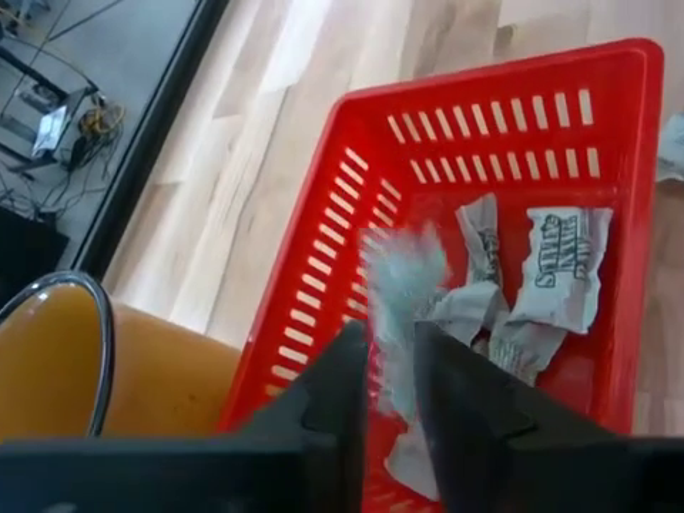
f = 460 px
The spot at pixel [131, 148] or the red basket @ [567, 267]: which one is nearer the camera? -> The red basket @ [567, 267] is closer.
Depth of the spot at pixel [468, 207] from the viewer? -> Estimated at 183 millimetres.
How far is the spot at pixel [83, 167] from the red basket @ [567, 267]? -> About 2959 millimetres apart.
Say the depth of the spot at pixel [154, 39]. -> Estimated at 2864 millimetres.
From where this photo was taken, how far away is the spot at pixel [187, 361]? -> Its depth is about 166 millimetres.
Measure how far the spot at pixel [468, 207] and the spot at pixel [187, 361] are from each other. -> Best guess: 121 millimetres.
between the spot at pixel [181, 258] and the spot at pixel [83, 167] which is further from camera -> The spot at pixel [83, 167] is farther.
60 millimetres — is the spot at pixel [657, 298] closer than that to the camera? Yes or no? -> No
